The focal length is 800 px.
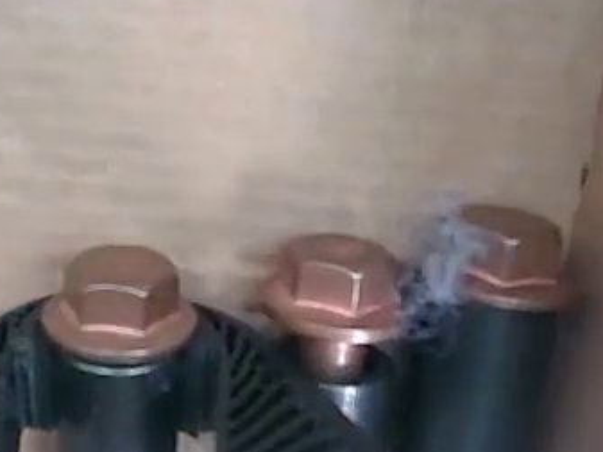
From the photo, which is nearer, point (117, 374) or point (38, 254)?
point (117, 374)

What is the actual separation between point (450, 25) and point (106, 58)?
0.052m

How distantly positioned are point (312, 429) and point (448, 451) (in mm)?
33

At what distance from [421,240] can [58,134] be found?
5.9cm

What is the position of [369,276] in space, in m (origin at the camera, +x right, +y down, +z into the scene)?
(0.009, 0.007, 0.111)

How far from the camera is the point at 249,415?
0.101 meters

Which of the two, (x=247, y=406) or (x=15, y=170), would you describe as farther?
(x=15, y=170)

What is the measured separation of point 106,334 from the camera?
0.349 ft

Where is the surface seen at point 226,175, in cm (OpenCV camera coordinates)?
(-1.2, -0.8, 12.5)

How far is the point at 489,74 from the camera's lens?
0.123 meters

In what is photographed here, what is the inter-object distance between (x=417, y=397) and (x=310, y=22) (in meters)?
0.058

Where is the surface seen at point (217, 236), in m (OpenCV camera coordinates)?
(-0.013, 0.002, 0.127)

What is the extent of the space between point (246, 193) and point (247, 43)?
2.3cm

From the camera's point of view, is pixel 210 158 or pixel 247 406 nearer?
pixel 247 406

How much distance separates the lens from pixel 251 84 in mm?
122

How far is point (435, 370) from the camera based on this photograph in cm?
12.1

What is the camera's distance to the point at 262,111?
123 millimetres

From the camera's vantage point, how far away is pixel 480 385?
12.0cm

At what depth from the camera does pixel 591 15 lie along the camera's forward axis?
12.2 cm

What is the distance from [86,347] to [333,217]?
44 mm

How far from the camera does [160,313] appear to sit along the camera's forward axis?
4.30 inches
